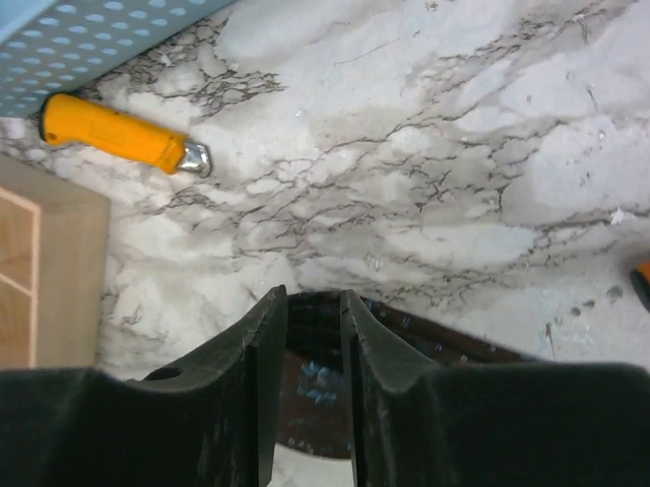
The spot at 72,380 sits 3.4 centimeters from the camera.
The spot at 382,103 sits 21.6 centimeters from the camera.
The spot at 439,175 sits 21.2 centimeters from the camera.
